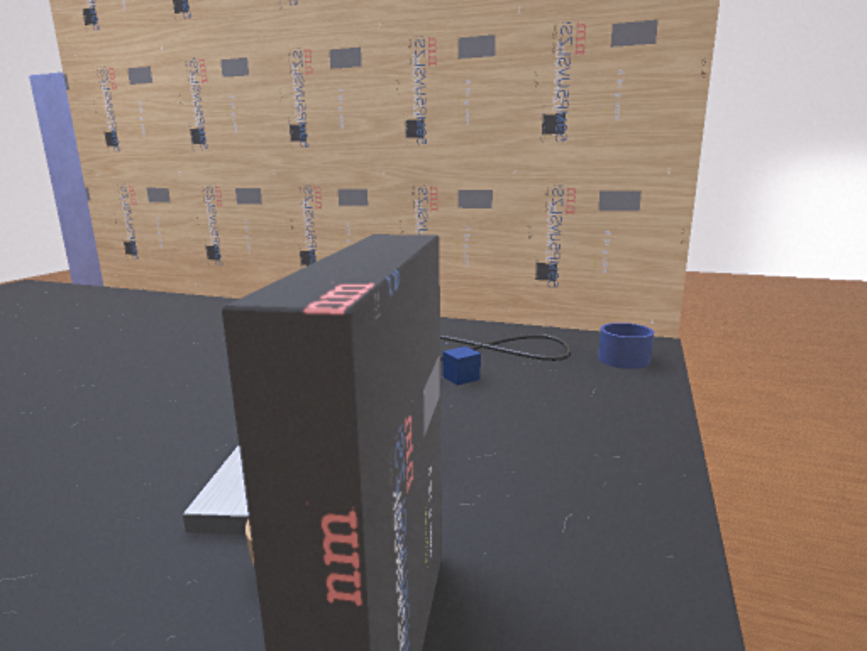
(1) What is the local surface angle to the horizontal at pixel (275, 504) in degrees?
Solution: 90°.
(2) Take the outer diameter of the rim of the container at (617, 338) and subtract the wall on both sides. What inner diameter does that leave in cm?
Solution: 4.5cm.
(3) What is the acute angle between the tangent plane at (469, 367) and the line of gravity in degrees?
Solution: 1°.
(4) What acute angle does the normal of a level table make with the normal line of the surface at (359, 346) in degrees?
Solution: 90°.
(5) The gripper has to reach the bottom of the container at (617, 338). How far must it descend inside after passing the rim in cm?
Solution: 3.0cm.
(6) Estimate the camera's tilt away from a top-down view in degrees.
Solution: 73°.
